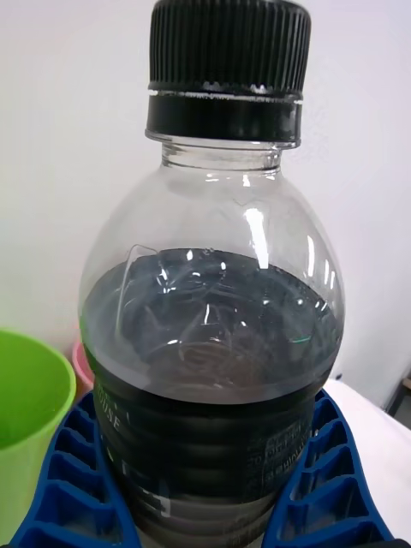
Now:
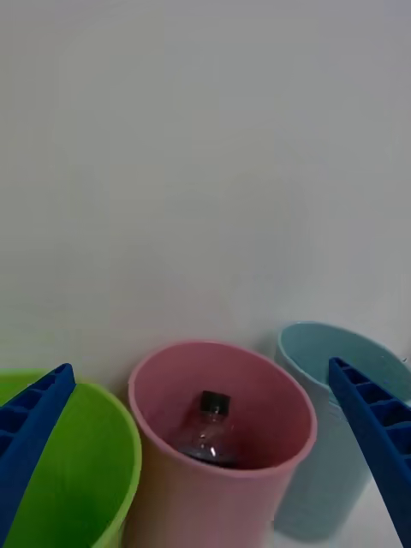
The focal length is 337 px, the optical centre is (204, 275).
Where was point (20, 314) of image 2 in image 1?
out of view
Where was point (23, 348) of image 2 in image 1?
out of view
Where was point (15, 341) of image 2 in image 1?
out of view
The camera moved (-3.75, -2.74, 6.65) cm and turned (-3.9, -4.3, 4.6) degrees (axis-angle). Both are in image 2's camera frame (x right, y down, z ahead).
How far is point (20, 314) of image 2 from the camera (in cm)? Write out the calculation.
Same point in image 1: out of view, so can't triangulate
Estimated depth ≈ 27.6 cm
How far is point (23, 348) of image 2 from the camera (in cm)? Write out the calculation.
Same point in image 1: out of view, so can't triangulate
Estimated depth ≈ 28.8 cm
